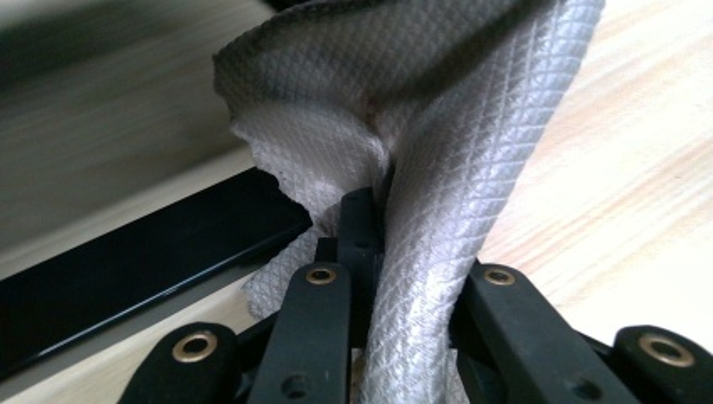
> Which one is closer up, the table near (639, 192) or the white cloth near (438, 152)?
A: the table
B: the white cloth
B
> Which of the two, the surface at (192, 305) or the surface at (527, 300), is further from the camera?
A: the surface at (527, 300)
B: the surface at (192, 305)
B
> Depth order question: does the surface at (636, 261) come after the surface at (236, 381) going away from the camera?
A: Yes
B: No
A
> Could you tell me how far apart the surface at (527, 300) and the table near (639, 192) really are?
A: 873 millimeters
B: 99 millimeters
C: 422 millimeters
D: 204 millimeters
B
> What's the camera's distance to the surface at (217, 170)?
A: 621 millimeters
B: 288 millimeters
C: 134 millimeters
C
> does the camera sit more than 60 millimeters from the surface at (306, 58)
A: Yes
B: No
A
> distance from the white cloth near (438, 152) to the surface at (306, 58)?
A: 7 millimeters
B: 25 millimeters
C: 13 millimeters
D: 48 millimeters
D
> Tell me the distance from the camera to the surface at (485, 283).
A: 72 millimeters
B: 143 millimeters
A
